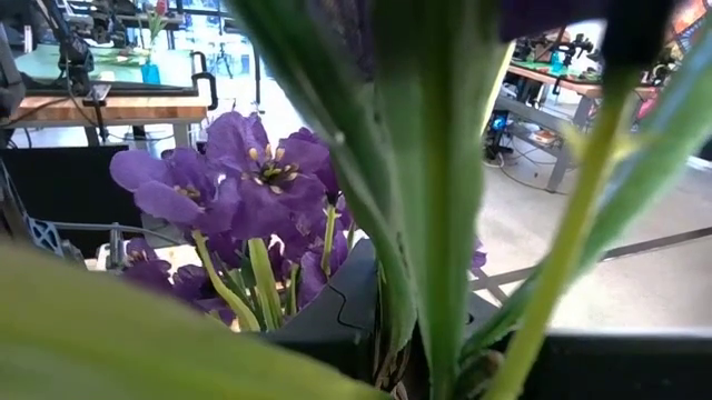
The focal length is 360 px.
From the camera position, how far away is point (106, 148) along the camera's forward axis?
1.256 metres

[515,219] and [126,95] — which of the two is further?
[515,219]

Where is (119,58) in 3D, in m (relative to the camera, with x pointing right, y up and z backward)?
(-1.079, 0.630, -1.641)

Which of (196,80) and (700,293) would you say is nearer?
(196,80)

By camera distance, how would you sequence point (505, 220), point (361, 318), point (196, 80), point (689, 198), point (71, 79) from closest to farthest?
point (361, 318) < point (71, 79) < point (196, 80) < point (505, 220) < point (689, 198)

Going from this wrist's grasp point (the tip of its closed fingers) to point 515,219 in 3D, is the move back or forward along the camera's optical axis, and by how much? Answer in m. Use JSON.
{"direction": "forward", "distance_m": 2.342}

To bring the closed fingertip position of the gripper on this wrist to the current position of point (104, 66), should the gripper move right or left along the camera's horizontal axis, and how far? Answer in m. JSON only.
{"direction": "left", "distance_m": 1.054}

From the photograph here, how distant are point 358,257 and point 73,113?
143.0 cm

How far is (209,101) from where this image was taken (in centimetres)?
135.8

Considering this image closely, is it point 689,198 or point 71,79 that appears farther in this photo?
point 689,198

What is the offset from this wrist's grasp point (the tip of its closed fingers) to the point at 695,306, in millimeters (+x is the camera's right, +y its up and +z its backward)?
(1794, -569, -1775)

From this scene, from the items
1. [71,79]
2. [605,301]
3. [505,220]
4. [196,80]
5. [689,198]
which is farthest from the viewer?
[689,198]

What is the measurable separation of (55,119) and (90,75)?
0.978 feet

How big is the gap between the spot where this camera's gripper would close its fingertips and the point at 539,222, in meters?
2.650

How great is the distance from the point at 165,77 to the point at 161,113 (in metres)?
0.313

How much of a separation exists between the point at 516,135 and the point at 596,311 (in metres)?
1.817

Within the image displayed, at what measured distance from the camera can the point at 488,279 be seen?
6.207 ft

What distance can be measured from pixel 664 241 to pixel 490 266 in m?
1.437

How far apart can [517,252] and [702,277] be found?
110.9cm

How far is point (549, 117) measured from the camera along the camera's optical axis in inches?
109.14

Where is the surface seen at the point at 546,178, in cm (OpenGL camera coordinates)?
(163.7, 14.4, -304.8)

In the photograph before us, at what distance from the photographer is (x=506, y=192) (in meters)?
2.765

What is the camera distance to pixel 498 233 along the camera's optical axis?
2269 millimetres

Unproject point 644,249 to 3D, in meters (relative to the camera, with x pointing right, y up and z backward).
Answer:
(1.903, -0.356, -2.333)

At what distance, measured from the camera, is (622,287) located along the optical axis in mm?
1970

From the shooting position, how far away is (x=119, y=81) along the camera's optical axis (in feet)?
4.353

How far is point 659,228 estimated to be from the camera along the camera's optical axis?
2.576m
